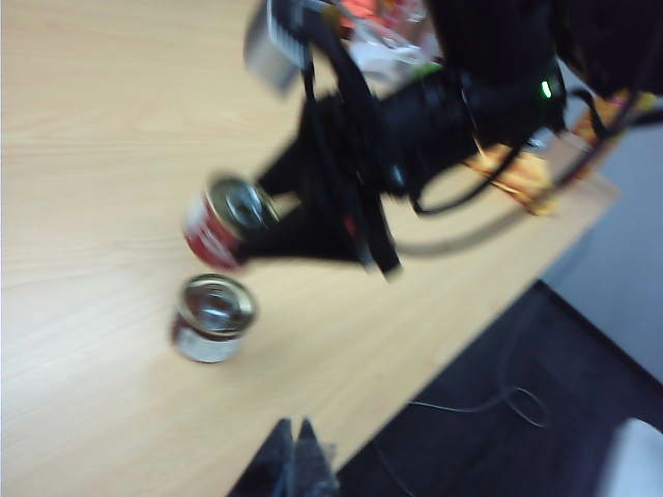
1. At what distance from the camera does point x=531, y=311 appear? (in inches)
Looks like 81.7 in.
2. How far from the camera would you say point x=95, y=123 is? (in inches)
Its depth is about 19.0 in.
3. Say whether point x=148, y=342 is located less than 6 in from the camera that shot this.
no
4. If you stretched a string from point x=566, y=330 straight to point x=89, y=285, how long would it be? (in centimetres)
They're about 212.4 cm apart.
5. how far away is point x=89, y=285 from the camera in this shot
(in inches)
Close to 13.6 in.
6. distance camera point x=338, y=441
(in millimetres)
I'd estimate 344 mm.
